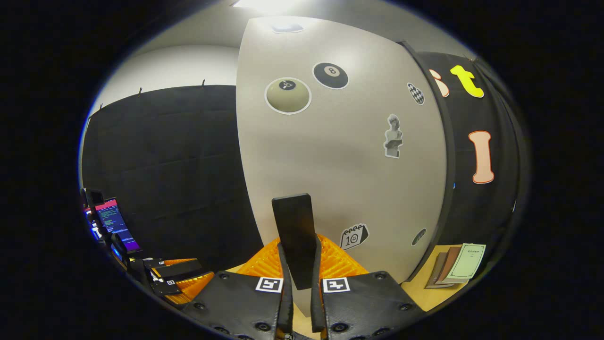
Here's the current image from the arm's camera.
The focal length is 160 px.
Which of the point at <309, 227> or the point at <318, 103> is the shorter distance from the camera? point at <309, 227>
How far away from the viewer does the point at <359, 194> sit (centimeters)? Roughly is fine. 18
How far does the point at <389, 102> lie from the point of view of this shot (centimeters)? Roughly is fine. 18
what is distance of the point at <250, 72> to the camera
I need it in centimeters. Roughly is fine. 13
